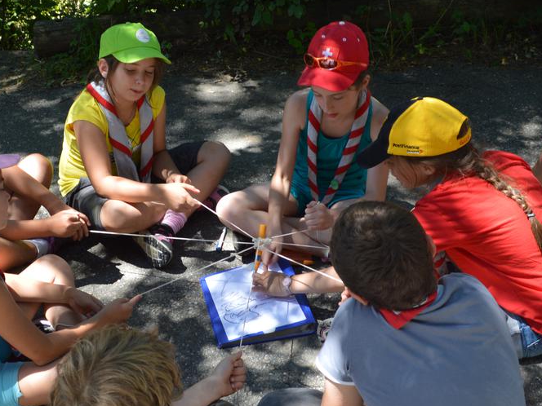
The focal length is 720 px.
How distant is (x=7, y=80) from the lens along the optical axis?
5.59 m

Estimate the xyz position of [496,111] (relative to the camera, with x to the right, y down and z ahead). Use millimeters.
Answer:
(1447, -589, 4750)

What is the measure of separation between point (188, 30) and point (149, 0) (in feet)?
1.24

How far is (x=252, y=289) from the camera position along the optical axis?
10.3 ft

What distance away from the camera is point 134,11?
18.5 ft

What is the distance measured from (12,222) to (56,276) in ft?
1.04

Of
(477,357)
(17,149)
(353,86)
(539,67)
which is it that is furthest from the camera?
(539,67)

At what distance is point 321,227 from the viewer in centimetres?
317

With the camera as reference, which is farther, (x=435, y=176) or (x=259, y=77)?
(x=259, y=77)

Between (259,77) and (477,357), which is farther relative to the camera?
(259,77)

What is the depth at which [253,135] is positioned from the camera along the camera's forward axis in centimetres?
459

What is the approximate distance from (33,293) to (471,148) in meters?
1.78

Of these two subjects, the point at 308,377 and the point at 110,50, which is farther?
the point at 110,50

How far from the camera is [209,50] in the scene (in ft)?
19.1

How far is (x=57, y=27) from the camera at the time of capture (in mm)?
5608

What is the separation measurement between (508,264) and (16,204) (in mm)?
2242

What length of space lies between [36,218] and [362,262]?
7.44 feet

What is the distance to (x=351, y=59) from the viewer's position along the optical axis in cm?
301

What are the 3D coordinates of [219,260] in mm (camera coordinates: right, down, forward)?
(-250, 276, 3445)

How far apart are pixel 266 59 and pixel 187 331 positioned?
317 centimetres

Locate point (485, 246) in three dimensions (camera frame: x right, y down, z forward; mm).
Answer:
(742, 153, 2551)

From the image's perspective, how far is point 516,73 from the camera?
5.29m

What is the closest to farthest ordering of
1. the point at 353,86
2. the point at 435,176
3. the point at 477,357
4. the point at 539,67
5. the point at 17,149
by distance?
1. the point at 477,357
2. the point at 435,176
3. the point at 353,86
4. the point at 17,149
5. the point at 539,67
